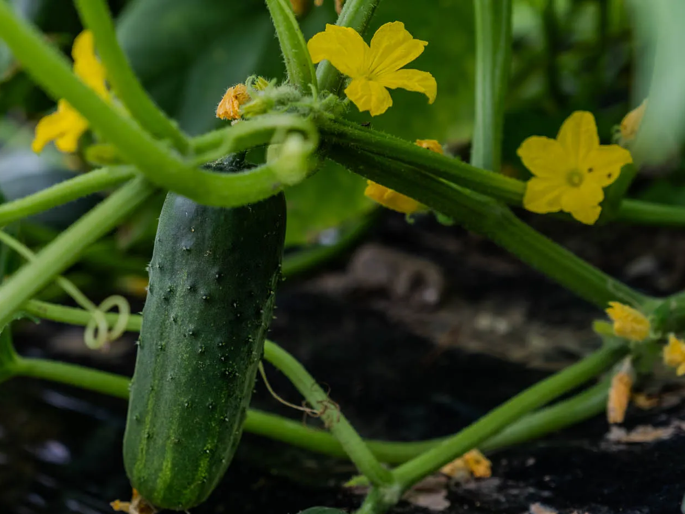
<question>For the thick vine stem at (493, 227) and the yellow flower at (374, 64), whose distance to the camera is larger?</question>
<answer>That's the thick vine stem.</answer>
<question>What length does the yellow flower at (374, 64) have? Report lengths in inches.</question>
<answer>1.4 in.</answer>
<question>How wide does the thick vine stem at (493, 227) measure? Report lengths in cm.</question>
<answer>1.1 cm, roughly.</answer>
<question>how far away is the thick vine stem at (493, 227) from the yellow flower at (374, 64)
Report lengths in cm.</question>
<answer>They're about 8.4 cm apart.</answer>
